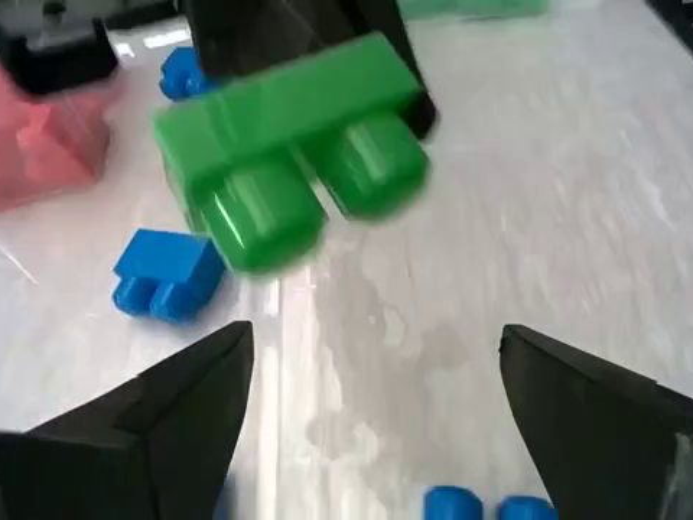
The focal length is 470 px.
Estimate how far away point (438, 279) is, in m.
0.301
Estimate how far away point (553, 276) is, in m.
0.285
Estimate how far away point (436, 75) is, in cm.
42.7
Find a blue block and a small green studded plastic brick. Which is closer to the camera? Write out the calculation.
Blue block: pixel (169, 267), depth ≈ 31.2 cm
Small green studded plastic brick: pixel (302, 120), depth ≈ 10.8 cm
Depths: 10.8 < 31.2
Closer: small green studded plastic brick
